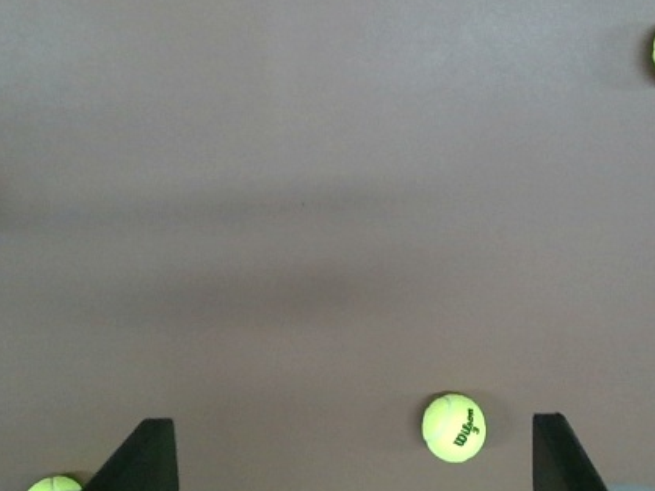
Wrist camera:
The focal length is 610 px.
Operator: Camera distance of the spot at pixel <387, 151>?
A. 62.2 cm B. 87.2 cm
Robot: A.
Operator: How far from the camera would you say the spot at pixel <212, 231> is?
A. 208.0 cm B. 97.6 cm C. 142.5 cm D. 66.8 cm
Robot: D.
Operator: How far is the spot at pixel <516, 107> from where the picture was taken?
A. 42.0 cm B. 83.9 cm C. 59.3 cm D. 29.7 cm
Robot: C.
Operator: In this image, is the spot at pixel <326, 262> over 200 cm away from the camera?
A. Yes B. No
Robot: B.
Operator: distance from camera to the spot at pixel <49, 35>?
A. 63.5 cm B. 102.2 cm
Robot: A.
